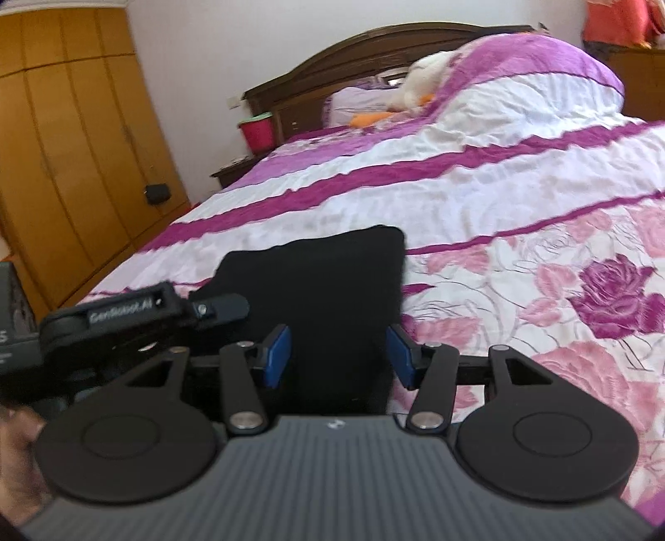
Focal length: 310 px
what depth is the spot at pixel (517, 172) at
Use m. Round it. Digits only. 0.38
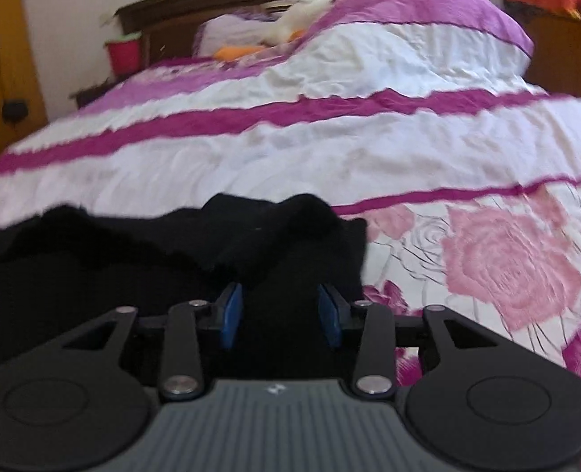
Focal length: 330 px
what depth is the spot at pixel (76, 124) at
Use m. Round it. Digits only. 0.82
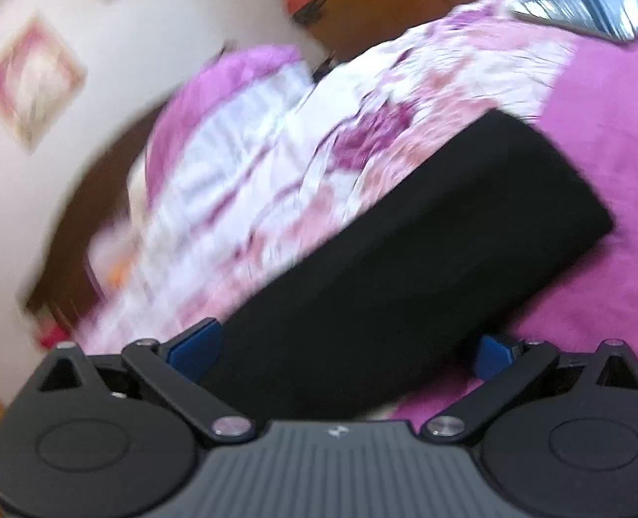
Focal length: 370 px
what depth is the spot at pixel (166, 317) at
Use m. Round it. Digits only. 0.39
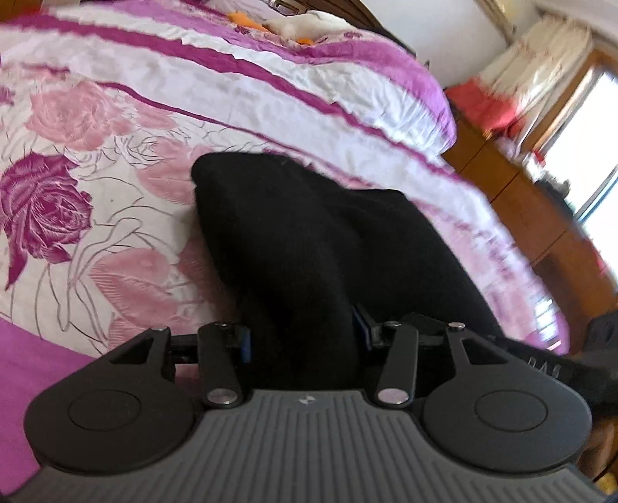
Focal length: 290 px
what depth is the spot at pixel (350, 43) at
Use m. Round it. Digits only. 1.03
